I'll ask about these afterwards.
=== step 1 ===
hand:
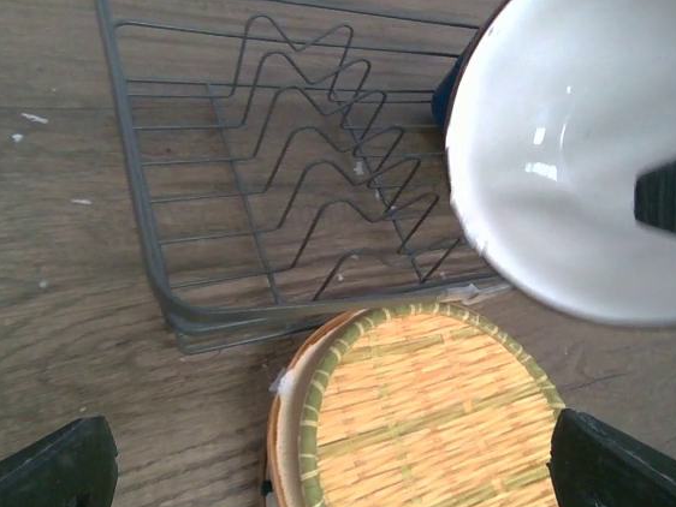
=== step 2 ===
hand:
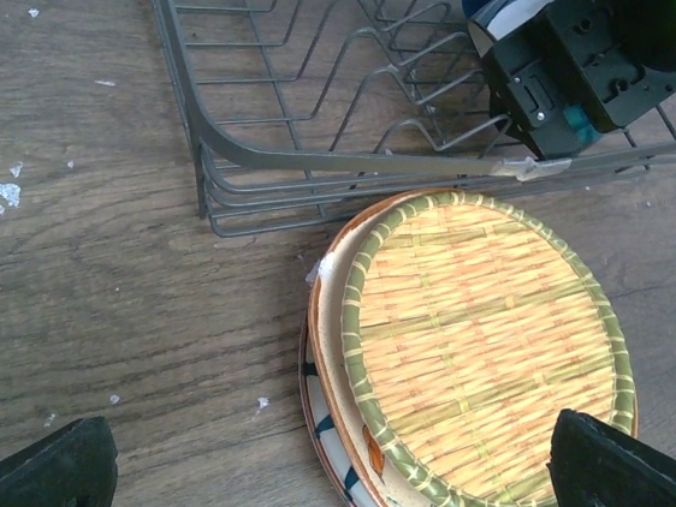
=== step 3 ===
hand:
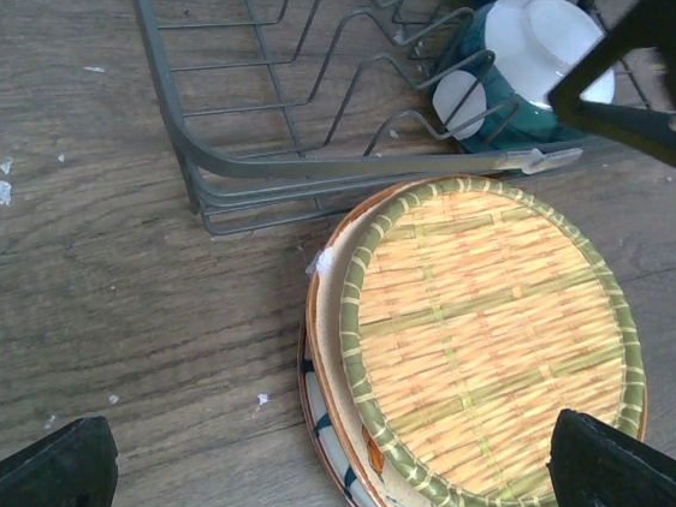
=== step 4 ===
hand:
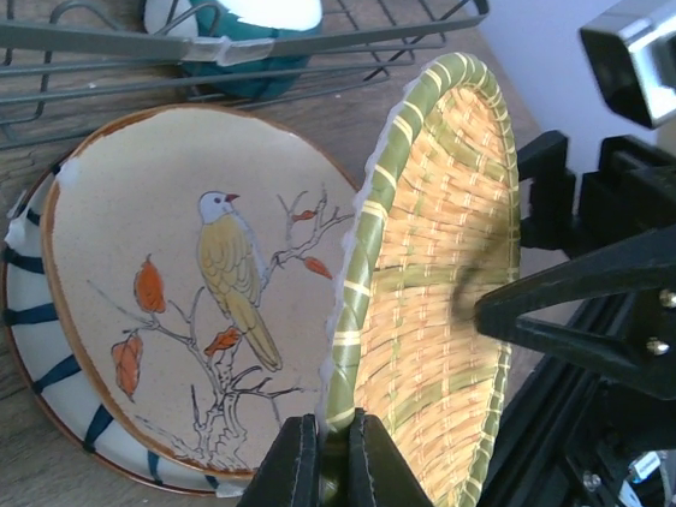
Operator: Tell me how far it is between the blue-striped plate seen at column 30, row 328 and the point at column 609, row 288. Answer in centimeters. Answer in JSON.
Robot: {"estimate_cm": 22.0}
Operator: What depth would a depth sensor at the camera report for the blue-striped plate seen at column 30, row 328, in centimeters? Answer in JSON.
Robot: {"estimate_cm": 18.7}
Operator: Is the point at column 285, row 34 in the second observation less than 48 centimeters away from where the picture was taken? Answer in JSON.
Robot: {"estimate": true}
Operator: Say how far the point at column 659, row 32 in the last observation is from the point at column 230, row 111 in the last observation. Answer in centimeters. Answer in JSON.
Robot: {"estimate_cm": 20.3}
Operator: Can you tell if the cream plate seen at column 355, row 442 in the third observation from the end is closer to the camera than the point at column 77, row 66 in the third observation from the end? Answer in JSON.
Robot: {"estimate": true}
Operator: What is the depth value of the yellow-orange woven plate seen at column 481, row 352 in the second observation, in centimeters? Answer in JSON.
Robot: {"estimate_cm": 25.6}
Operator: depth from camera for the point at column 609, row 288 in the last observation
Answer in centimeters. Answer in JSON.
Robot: {"estimate_cm": 16.2}
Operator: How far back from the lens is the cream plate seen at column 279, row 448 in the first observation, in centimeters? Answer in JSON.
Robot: {"estimate_cm": 22.6}
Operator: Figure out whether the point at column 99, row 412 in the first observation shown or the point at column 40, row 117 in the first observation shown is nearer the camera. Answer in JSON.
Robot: {"estimate": "point at column 99, row 412 in the first observation shown"}
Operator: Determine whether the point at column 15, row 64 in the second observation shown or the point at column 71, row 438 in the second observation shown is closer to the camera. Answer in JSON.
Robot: {"estimate": "point at column 71, row 438 in the second observation shown"}
